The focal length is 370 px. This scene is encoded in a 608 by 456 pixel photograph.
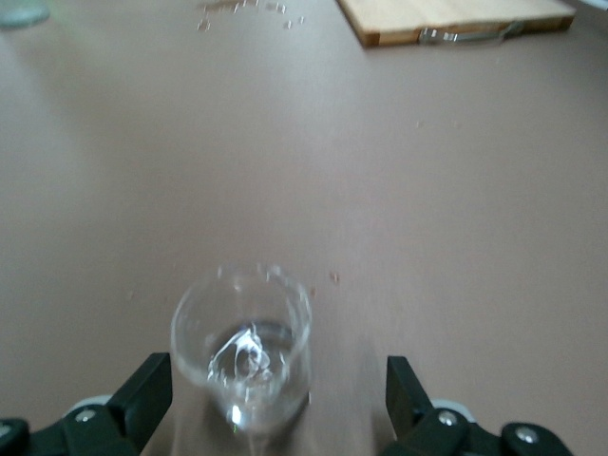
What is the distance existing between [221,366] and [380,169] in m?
0.169

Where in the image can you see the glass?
(242,347)

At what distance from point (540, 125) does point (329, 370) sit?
260mm

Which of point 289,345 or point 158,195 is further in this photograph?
point 158,195

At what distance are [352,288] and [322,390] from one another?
0.184ft

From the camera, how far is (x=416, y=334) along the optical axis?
179mm

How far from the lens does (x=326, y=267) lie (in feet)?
0.683

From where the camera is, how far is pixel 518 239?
0.707 feet

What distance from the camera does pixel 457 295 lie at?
19.2 cm

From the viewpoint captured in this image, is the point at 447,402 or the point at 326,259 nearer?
the point at 447,402

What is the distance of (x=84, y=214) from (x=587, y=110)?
0.398m

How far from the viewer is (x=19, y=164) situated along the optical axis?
28.8 cm

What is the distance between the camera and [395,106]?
31.9cm

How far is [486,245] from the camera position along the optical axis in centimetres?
21.4

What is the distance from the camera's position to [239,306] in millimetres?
194

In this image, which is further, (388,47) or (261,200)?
(388,47)

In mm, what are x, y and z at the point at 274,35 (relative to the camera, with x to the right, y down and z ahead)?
(-39, -232, 437)

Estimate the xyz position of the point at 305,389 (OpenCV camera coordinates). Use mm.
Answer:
(0, 72, 164)
